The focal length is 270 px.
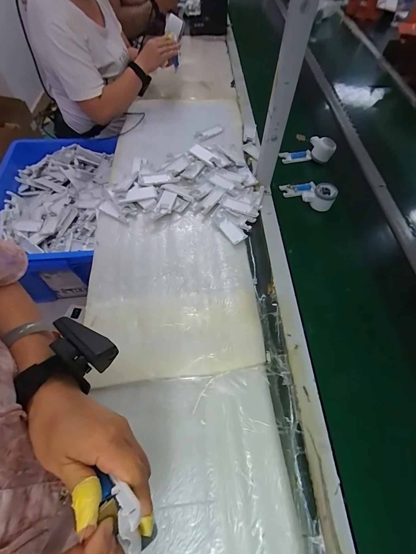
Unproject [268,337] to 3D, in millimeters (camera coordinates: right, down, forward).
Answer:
(123, 121, 529)

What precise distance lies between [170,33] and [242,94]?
30.5 cm

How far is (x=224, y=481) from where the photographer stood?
1.335 feet

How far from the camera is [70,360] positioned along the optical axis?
26.0 cm

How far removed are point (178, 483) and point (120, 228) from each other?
0.53m

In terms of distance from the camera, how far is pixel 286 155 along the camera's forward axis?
84.2 centimetres

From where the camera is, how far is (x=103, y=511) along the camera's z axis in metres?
0.19

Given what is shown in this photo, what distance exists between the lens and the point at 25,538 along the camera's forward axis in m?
0.20

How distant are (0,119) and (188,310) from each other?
202.9cm

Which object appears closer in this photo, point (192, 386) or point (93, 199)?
point (192, 386)

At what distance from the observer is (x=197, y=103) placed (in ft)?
3.14

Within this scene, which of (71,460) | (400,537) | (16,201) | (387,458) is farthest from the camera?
(16,201)

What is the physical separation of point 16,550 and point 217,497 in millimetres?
290

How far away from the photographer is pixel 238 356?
0.49 meters

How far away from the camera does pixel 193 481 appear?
0.41 meters

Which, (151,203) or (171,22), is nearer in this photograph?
(151,203)

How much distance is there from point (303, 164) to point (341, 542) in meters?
0.88

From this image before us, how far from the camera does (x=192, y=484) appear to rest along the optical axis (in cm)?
40.5

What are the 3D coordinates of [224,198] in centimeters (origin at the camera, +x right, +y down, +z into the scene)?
(4.5, -20.4, 69.7)

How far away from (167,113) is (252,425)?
1009 mm

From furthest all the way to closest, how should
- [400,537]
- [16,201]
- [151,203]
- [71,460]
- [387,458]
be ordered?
[16,201] > [151,203] > [387,458] > [400,537] > [71,460]

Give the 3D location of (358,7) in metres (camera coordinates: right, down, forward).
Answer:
(0.897, -1.609, 1.595)

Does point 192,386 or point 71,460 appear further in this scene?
point 192,386
